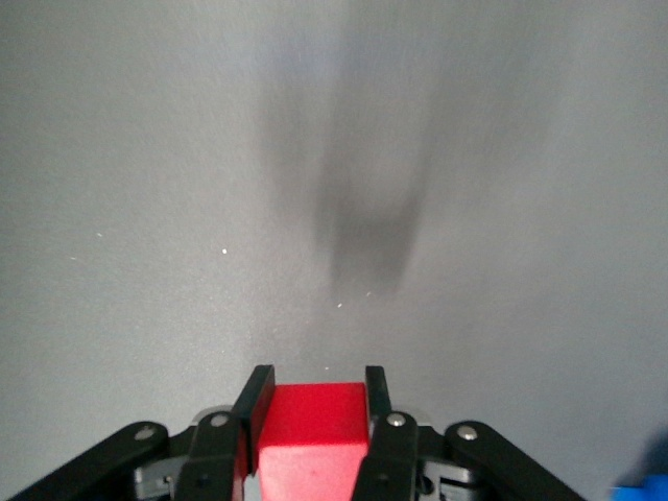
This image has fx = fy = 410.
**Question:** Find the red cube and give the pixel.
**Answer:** x=312, y=422

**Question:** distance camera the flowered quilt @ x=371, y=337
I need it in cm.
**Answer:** not found

